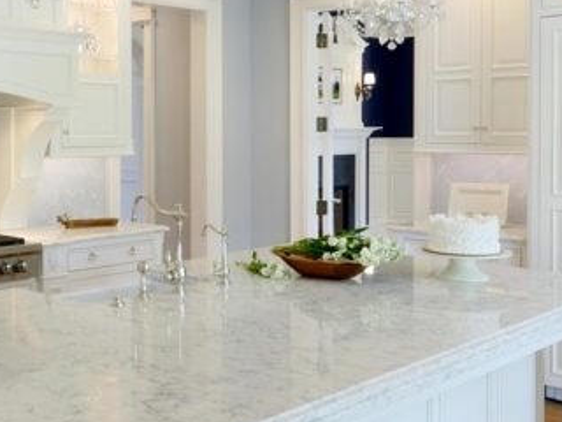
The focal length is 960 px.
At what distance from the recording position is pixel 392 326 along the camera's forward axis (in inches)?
103

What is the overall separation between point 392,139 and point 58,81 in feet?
9.89

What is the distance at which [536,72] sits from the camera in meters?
5.13

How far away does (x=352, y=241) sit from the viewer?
3.39 meters

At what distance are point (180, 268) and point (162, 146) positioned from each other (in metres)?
4.25

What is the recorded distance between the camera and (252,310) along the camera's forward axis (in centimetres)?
280

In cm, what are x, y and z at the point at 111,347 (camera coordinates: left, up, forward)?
(41, -33, 228)

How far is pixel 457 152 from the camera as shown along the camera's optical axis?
581 cm

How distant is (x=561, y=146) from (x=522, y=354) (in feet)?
8.60

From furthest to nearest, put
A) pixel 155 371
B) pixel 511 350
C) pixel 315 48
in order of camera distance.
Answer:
pixel 315 48, pixel 511 350, pixel 155 371

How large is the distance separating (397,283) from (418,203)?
307 centimetres

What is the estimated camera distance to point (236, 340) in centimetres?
240

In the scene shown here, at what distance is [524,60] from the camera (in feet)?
18.1

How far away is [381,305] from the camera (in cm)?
292

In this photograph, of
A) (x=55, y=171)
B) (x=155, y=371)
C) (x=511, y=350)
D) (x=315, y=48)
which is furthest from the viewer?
(x=315, y=48)

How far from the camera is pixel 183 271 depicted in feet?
10.6

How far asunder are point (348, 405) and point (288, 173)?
478 centimetres

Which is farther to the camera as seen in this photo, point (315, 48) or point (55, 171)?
point (315, 48)

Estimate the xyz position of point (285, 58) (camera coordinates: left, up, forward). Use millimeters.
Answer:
(-16, 1045, 6702)

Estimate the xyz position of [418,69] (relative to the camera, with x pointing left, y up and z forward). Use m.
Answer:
(-0.80, 0.83, 5.87)

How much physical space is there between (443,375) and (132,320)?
835 millimetres

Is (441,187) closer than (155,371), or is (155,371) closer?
(155,371)

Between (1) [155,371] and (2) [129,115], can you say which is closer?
(1) [155,371]
